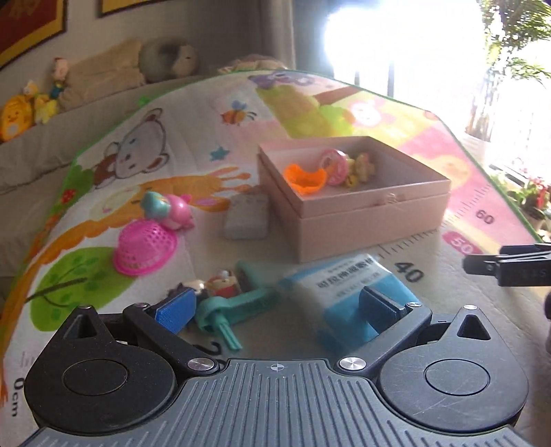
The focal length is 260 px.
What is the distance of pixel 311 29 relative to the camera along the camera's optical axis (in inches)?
34.50

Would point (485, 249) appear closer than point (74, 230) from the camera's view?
Yes

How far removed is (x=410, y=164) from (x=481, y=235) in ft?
0.467

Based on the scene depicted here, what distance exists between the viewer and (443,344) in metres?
0.060

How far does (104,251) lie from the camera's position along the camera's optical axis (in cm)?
26.7

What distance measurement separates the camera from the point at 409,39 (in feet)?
5.742

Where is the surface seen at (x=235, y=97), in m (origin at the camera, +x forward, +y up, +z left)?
(0.563, 0.314, 0.101)

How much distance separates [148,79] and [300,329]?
1289 mm

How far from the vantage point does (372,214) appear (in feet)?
0.784

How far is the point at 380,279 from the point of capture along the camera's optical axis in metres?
0.163

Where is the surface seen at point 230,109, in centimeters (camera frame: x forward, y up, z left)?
(55.5, 27.7, 11.0)

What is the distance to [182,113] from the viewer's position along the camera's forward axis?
1.892 feet

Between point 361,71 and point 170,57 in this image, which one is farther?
point 361,71

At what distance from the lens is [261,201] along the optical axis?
322 mm

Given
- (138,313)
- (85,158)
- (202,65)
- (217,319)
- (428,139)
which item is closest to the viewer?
(138,313)

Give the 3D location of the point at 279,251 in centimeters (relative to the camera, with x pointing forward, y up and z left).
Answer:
(26.6, -2.5, -0.2)

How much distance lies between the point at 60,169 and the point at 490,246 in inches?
58.33

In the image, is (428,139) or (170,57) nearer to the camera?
(428,139)

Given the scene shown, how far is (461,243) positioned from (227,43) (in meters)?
1.415

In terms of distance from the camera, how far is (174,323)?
105mm

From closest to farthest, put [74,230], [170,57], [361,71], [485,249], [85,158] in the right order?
[485,249] → [74,230] → [85,158] → [170,57] → [361,71]

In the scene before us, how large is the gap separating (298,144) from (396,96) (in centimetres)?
272.5

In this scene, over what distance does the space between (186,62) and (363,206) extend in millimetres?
1244
